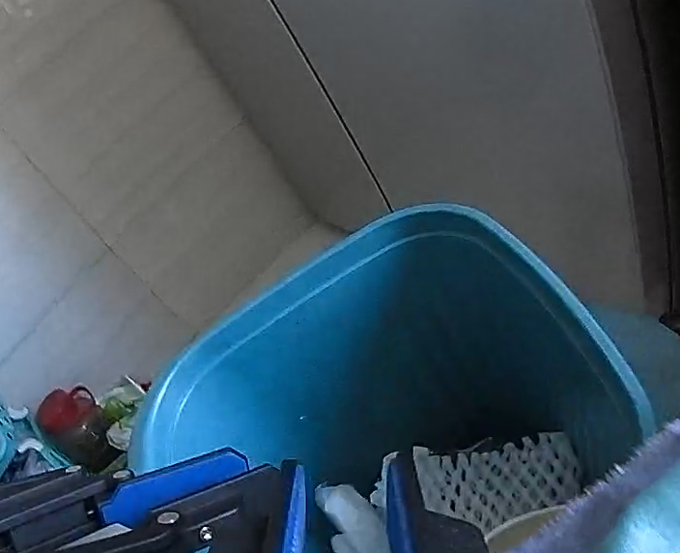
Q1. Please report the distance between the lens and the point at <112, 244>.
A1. 125.8 centimetres

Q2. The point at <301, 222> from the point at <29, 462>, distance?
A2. 88.4 centimetres

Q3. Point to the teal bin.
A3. <432, 219>

